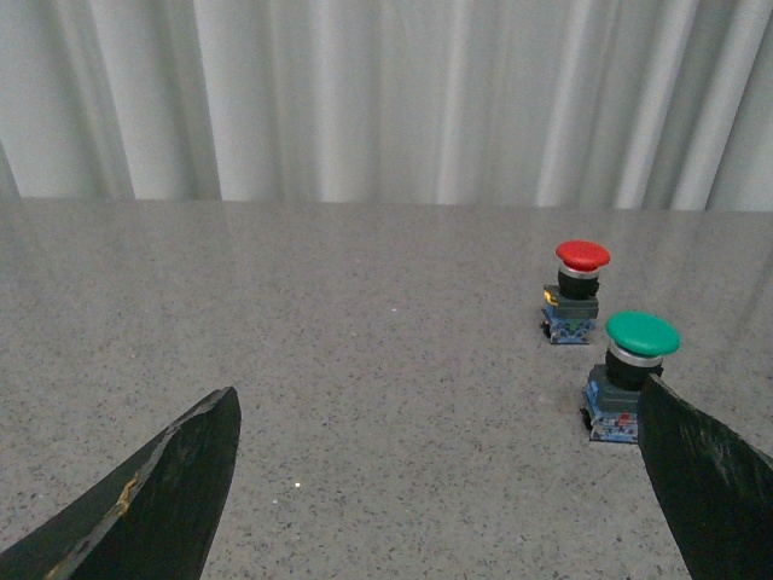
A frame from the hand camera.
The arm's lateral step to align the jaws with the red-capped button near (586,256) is 13.6 cm right.
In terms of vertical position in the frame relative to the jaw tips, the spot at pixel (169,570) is further down.
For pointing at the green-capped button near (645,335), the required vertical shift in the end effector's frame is down.
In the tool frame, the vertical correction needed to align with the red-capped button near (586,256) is 7.8 cm down.
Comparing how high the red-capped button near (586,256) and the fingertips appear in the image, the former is higher.
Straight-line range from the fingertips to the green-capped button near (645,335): 20.7 cm.
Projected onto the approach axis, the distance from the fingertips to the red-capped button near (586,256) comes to 23.7 cm.
